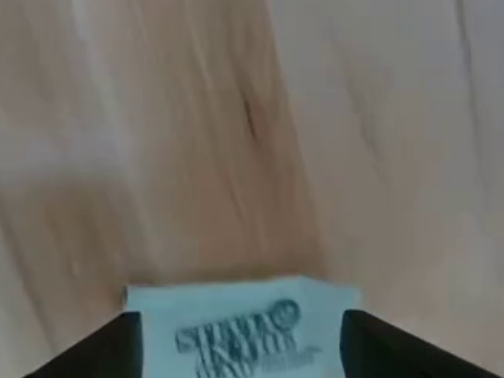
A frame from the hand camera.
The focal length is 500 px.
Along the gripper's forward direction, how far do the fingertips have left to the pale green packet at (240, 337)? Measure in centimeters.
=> About 2.1 centimeters
